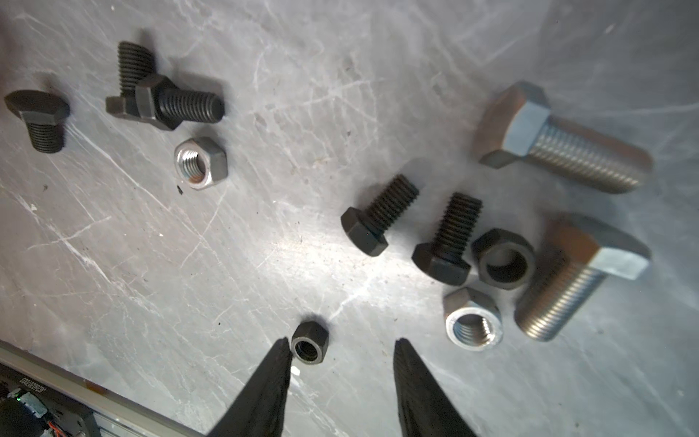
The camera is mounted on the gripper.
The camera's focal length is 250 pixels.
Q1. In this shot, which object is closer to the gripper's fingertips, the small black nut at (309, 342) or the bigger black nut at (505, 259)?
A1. small black nut

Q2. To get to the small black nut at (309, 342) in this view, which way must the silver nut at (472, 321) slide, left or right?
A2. left

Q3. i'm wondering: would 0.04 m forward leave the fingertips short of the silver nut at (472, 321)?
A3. No

